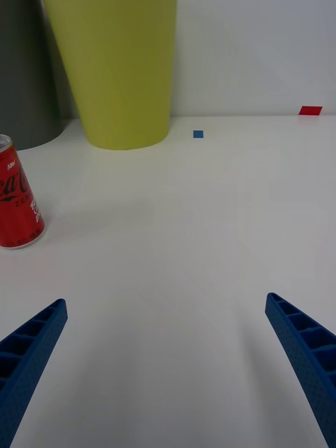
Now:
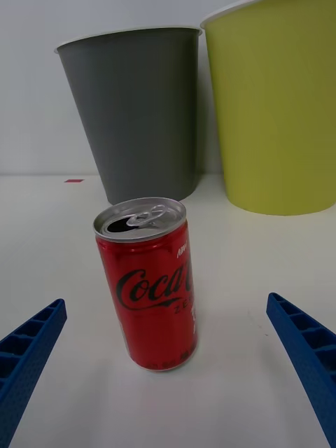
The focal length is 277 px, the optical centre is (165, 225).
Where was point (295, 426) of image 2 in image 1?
[92, 256]
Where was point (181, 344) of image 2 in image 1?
[27, 228]
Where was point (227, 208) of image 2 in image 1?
[84, 147]
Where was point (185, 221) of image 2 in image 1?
[10, 147]
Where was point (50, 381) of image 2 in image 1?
out of view
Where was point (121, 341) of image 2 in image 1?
out of view
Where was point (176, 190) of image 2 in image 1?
[41, 133]
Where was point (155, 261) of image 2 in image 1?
out of view
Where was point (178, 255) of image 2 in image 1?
[9, 168]
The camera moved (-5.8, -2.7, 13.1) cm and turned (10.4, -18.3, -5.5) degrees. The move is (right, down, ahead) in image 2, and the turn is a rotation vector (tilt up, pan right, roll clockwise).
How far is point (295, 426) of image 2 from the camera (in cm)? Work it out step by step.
Match in image 1: (92, 256)
Lens distortion: too large to triangulate
Depth by eye ≈ 14.2 cm
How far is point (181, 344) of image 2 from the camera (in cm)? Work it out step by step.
Match in image 1: (27, 228)
Lens distortion: small
With the camera's turn undone = (27, 228) rotated by (-10.4, 18.3, 5.5) degrees = (122, 268)
Parallax in y = 268 - 344 = -76 px
Pixels from centre = 268 - 225 = 43 px
Depth = (focal length · move down - pixels from centre · move ahead) / parallax = (277 · (-2.7) - 43 · 13.1) / (-76) = (-747.9 - 563.3) / (-76) = -1311.2 / (-76) = 17.3 cm
